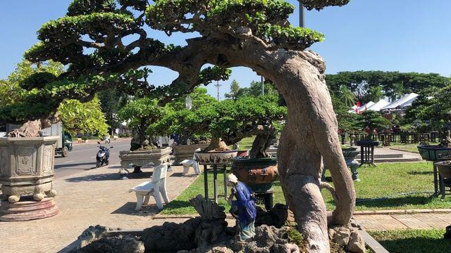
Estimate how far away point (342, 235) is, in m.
4.777
